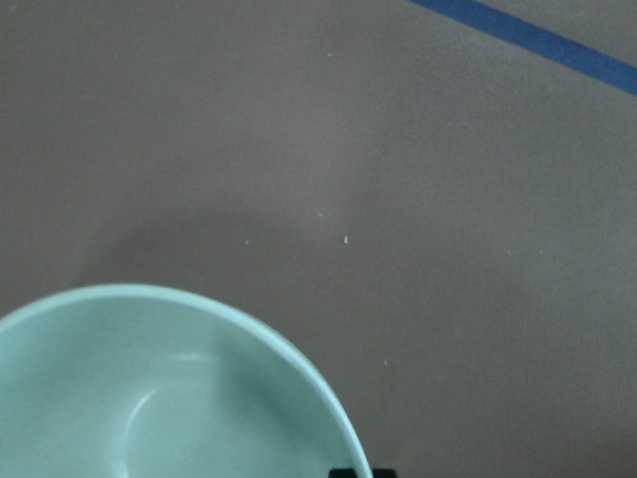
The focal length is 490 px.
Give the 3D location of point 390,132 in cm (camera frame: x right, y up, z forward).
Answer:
(3.1, 4.6, 21.2)

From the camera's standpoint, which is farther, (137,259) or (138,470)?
(137,259)

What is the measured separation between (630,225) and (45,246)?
0.824ft

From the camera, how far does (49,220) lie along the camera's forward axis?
22.0 cm

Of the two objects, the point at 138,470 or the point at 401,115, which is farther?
the point at 401,115

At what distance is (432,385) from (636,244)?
0.333ft

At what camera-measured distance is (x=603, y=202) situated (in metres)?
0.201

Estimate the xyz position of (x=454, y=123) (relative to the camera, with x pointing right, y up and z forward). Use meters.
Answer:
(0.059, 0.050, 0.210)

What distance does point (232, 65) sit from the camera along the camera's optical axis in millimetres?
221

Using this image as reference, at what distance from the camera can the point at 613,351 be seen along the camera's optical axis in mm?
195

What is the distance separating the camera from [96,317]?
165 millimetres

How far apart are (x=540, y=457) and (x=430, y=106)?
0.495 ft

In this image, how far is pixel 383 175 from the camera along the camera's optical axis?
21.0cm

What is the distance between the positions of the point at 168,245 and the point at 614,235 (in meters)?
0.188

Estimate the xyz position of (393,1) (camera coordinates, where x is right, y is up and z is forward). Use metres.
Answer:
(0.034, 0.107, 0.218)

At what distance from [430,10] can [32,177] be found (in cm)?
19.5

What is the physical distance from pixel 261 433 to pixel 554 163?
6.45 inches

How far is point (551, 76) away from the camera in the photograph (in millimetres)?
209

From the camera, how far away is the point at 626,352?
19.4 centimetres

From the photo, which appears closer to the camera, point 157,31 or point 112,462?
point 112,462

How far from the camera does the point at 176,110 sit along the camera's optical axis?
0.220 meters
